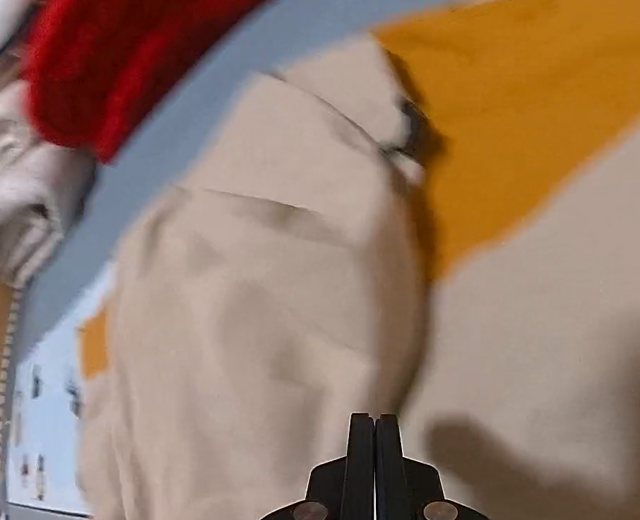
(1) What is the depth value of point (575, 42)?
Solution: Approx. 16.8 cm
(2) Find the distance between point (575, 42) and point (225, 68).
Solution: Approx. 42.3 cm
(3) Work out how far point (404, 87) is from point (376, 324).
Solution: Approx. 14.0 cm
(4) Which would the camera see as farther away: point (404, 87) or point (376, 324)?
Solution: Point (404, 87)
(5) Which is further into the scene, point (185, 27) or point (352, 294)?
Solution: Point (185, 27)
